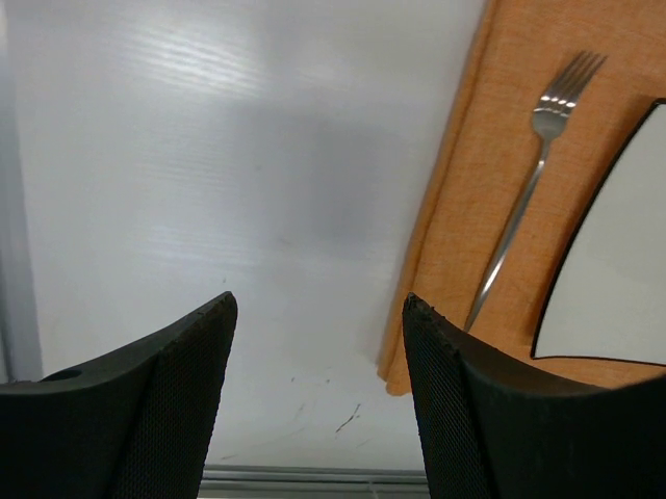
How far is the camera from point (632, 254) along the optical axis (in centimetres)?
32.7

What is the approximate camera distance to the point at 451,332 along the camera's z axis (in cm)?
10.5

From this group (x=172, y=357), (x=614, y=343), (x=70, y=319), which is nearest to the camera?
(x=172, y=357)

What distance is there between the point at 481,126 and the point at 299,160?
0.121 meters

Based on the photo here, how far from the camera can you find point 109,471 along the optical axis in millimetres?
69

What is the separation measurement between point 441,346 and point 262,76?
0.719 feet

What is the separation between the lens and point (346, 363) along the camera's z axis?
14.25 inches

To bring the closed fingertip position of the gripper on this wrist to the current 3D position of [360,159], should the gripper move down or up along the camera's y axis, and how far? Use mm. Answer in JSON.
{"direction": "up", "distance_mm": 82}

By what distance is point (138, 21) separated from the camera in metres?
0.234

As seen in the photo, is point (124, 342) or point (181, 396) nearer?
point (181, 396)

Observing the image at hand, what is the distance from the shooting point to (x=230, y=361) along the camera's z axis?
0.346 metres

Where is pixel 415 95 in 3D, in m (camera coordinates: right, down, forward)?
(0.055, -0.105, 0.271)

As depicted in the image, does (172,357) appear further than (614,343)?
No

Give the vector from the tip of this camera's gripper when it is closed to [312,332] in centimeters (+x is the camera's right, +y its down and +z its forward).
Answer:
(-1.1, 5.0, 19.4)

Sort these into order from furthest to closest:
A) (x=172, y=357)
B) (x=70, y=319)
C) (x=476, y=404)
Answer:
1. (x=70, y=319)
2. (x=172, y=357)
3. (x=476, y=404)

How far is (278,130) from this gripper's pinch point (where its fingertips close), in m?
0.159

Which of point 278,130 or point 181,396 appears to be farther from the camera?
point 278,130

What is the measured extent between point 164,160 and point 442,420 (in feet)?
0.799

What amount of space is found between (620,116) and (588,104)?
2.9 centimetres

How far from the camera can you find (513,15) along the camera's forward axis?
0.238 meters

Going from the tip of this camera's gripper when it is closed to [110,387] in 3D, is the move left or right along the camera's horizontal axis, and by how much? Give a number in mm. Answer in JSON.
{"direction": "left", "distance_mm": 31}

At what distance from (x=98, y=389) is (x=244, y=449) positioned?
371 mm

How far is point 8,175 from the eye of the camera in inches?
10.31

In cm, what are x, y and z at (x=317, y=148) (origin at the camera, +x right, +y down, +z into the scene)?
(-1.0, -7.2, 27.9)

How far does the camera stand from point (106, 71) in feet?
0.797

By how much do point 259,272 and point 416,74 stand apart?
0.179 metres

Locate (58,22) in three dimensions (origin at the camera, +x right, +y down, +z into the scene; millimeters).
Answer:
(-156, -131, 230)
